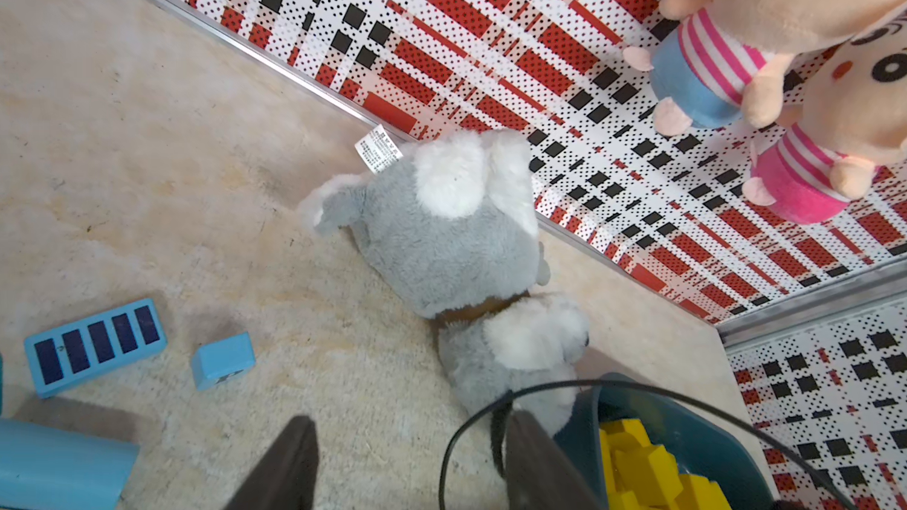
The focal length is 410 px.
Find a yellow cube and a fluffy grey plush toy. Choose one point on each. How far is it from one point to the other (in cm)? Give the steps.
Yellow cube: at (703, 503), depth ≈ 34.1 cm
Fluffy grey plush toy: at (441, 218), depth ≈ 29.3 cm
Difference in the image plane ≈ 31.7 cm
Depth difference = 34.1 − 29.3 = 4.8 cm
Distance = √(difference in the image plane² + depth difference²) = √(31.7² + 4.8²) = 32.1 cm
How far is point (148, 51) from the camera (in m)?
0.35
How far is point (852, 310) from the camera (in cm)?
59.7
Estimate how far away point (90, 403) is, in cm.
21.6
